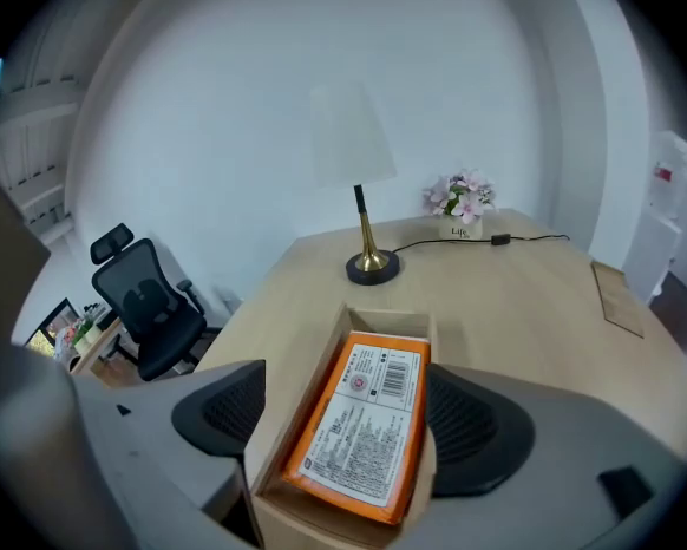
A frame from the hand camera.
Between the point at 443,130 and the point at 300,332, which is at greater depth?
The point at 443,130
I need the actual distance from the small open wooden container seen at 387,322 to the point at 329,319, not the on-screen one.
About 0.138m
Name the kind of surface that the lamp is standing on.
A light wooden tabletop
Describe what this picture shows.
A gripper is positioned around an orange package with a white label in an open wooden box on a light wood table, with a lamp and a pot of pink flowers behind it and a black office chair to the left.
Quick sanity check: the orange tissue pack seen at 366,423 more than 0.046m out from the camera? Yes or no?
Yes
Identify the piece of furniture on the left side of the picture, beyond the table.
A black office chair
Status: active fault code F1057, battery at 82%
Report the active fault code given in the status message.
F1057
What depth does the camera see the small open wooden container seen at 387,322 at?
About 0.226m
